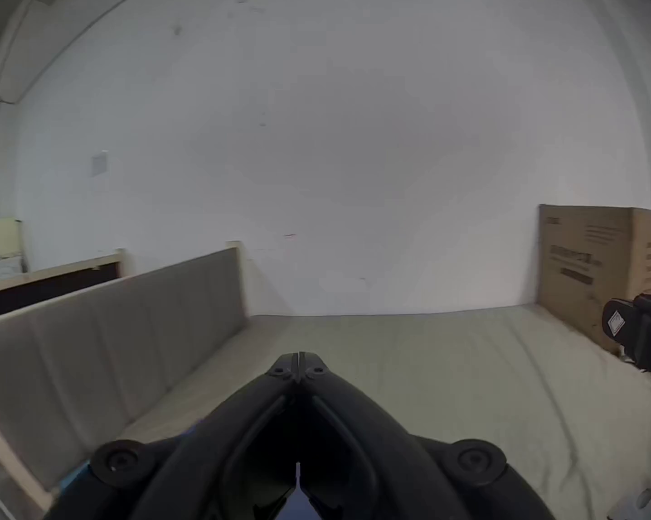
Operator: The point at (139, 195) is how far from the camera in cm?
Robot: 123 cm
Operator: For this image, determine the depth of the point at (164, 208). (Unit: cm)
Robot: 123 cm
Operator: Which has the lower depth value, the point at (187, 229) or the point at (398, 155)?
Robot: The point at (398, 155)
